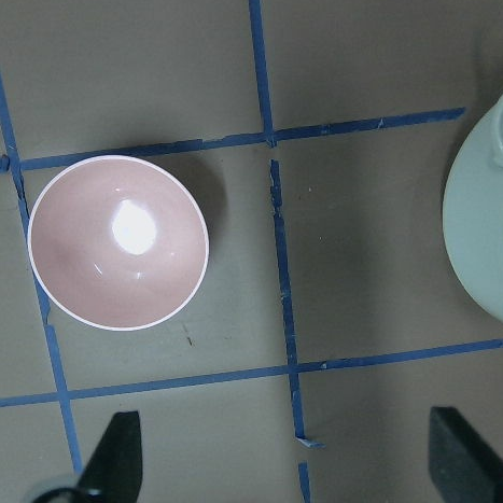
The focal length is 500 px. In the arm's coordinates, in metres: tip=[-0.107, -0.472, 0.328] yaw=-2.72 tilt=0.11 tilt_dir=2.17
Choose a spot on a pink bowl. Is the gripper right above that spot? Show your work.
Pink bowl: at (119, 238)
Where the gripper would land: (248, 233)
Gap right in the image: about -0.123 m
Gap up in the image: about -0.002 m
Image right, in the arm's axes = (cos(yaw), sin(yaw)) = (cos(-2.72), sin(-2.72)) = (-0.912, -0.409)
Image up, in the arm's axes = (-sin(yaw), cos(yaw)) = (0.409, -0.912)
Move = gap right * image right + gap up * image up = -0.123 * (-0.912, -0.409) + (-0.002) * (0.409, -0.912) = (0.111, 0.052) m
Goal = tip + move = (-0.107, -0.472) + (0.111, 0.052) = (0.004, -0.420) m
Length of the move = sqrt(0.111^2 + 0.052^2) = 0.123 m
Lined up (within 0.02 m)? 0.123 >= 0.02, so no
